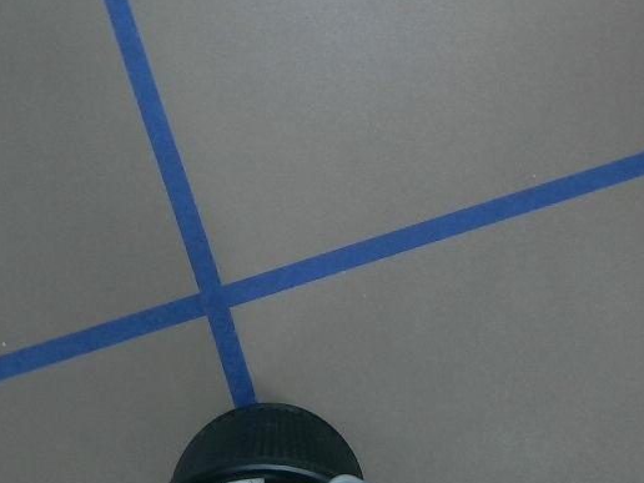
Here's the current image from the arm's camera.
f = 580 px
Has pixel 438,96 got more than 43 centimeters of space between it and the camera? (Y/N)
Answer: N.
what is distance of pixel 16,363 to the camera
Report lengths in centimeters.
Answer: Approximately 23.6 centimeters.
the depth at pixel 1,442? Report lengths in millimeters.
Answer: The camera is 233 millimeters from pixel 1,442.
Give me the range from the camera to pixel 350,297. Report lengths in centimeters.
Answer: 25.0 centimeters, roughly.
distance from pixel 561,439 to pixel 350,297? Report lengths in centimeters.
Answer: About 11.0 centimeters apart.
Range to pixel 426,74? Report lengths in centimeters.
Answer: Around 26.0 centimeters.
